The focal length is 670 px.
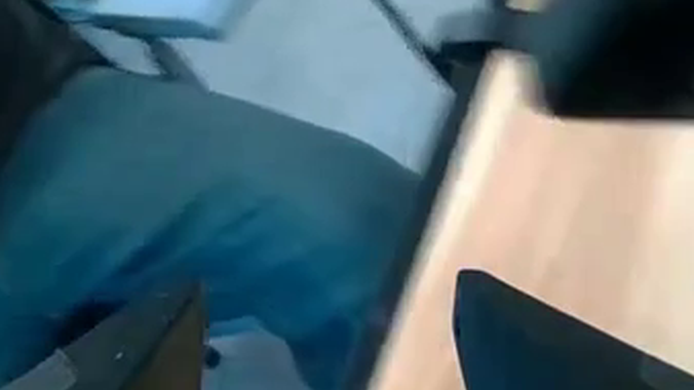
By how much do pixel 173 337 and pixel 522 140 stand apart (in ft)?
0.98

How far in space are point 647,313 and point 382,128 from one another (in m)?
1.07

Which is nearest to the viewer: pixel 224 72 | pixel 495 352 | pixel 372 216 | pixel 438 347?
pixel 495 352

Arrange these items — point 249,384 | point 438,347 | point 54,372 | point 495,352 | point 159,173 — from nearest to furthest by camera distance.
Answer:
point 54,372
point 495,352
point 438,347
point 159,173
point 249,384

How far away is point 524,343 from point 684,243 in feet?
0.79

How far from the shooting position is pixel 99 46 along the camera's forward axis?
775 mm

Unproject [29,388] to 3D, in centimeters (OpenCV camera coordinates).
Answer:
(-3.1, 1.9, 6.3)

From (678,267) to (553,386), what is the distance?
0.785ft

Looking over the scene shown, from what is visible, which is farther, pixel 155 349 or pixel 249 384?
pixel 249 384

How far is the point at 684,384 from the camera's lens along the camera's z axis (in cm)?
7.2

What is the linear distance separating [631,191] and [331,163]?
26.5cm

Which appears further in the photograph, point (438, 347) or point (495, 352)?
point (438, 347)

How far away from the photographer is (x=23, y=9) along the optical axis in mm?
694

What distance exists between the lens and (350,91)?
143.2cm

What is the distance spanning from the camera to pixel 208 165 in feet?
1.85

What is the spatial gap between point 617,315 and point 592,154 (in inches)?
3.20

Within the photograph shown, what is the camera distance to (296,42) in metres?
1.60

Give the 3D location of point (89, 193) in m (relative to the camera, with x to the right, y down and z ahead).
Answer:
(-0.237, -0.001, 0.590)

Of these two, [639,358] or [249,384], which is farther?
[249,384]

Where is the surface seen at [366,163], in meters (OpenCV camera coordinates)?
(0.014, -0.026, 0.541)

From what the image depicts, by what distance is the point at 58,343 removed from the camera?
635 mm

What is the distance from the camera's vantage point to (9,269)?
1.974 ft

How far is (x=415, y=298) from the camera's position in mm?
333
